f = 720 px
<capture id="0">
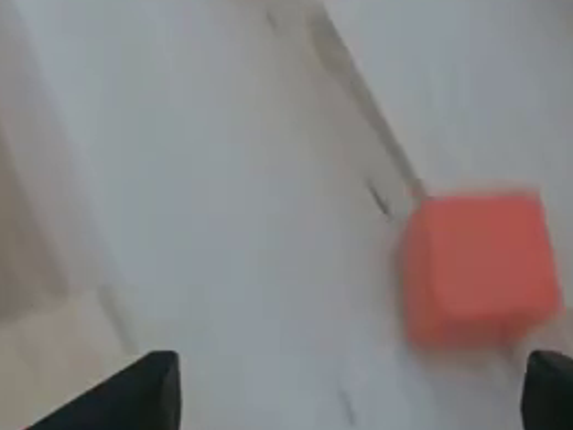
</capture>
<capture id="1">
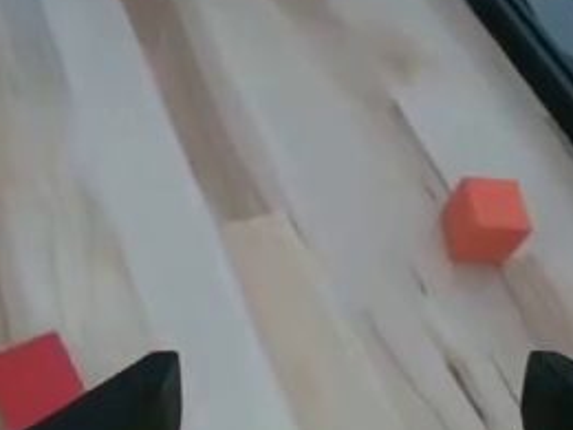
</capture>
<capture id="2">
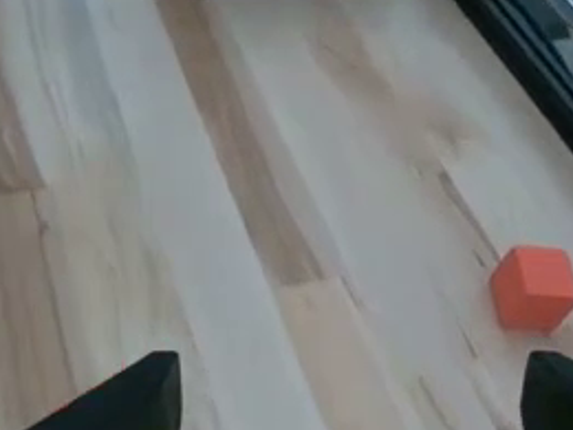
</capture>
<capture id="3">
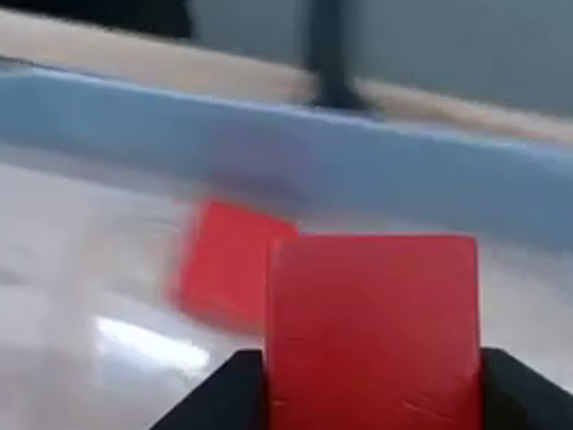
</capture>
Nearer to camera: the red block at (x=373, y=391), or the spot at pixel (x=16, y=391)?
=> the red block at (x=373, y=391)
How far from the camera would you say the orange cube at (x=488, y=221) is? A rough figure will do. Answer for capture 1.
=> 34cm
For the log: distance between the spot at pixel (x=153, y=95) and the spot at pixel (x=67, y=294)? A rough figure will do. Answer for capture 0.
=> 6cm
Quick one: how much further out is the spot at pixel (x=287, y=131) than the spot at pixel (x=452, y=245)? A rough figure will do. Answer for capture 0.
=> 4cm
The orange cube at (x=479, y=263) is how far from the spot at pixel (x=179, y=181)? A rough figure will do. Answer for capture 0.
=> 8cm
